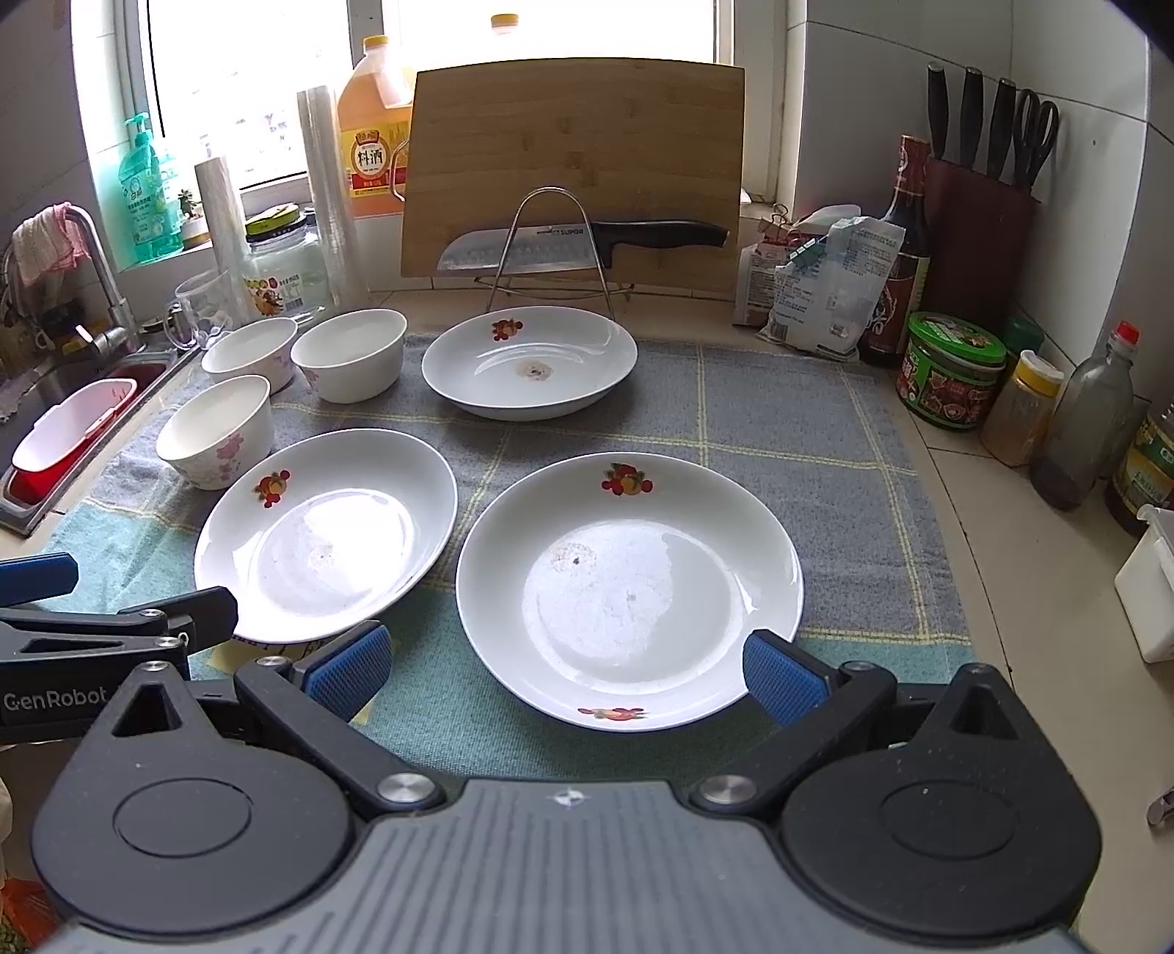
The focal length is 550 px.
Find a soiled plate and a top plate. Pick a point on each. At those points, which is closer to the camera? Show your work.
Soiled plate: pixel (613, 584), depth ~ 30.6 cm
Top plate: pixel (536, 362), depth ~ 48.9 cm
Depths: 30.6 < 48.9
Closer to the camera: soiled plate
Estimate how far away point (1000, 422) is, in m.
0.378
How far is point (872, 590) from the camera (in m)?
0.298
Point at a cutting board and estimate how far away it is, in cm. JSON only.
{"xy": [642, 137], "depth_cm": 45.5}
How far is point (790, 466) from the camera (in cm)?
38.4
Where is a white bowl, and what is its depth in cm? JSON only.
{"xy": [218, 445], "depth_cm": 34.5}
